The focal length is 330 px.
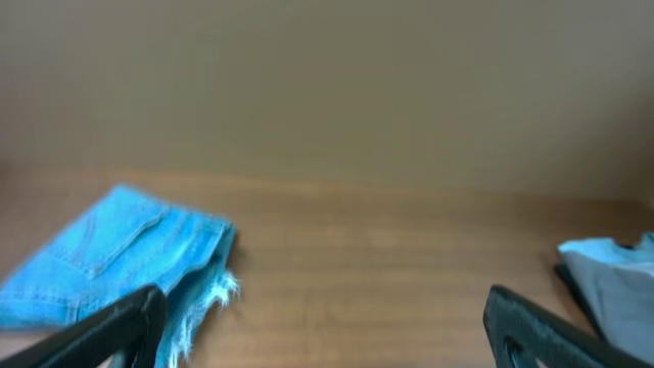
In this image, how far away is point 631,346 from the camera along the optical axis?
1.524ft

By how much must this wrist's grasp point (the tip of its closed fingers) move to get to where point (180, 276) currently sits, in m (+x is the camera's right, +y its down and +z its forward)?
(-0.171, 0.073, 0.289)

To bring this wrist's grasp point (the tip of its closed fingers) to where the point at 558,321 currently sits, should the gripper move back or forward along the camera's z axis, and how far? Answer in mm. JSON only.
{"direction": "back", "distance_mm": 25}

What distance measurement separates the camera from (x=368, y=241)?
58.6 centimetres

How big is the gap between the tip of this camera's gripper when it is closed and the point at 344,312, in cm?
40.1

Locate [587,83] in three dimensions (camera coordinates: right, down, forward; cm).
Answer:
(50.0, -19.6, 63.4)

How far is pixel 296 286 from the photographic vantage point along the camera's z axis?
487 millimetres

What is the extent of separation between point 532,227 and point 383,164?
0.35m

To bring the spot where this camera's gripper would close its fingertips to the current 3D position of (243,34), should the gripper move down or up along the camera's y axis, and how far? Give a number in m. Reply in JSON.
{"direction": "up", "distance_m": 0.267}

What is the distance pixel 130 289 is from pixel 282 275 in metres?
0.20

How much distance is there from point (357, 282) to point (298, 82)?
345 mm

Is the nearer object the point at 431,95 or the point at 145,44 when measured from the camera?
the point at 145,44

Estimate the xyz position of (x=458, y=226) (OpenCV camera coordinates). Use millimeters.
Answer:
(261, 84, 664)

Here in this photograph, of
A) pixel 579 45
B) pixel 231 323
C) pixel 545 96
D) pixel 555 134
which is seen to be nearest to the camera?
pixel 231 323

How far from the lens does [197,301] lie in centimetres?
40.2

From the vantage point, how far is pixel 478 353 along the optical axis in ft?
1.48

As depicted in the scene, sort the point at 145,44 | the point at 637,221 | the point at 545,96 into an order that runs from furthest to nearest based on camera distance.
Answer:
1. the point at 637,221
2. the point at 545,96
3. the point at 145,44

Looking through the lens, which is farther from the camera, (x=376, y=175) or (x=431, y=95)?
(x=376, y=175)

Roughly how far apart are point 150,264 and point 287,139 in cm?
32.4

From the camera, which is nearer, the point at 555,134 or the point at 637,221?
the point at 555,134

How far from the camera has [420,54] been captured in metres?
0.56

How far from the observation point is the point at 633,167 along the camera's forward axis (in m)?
0.79

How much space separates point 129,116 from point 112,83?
5.9 cm

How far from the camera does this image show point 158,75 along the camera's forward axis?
0.54 meters

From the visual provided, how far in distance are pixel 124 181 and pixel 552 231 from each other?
868mm

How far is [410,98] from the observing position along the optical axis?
613 mm

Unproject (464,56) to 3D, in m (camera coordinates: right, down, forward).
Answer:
(0.237, -0.223, 0.574)
